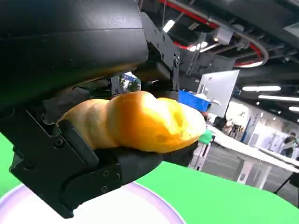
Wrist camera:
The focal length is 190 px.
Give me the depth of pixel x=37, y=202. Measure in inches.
Maybe 7.8 in.

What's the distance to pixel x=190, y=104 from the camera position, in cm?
About 110.1 cm.

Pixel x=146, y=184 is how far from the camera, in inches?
Maybe 13.6 in.

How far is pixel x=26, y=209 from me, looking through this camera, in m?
Approximately 0.184 m.

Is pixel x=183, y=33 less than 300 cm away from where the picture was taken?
No.

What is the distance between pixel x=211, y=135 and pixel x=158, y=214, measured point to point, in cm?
Around 84.5 cm.

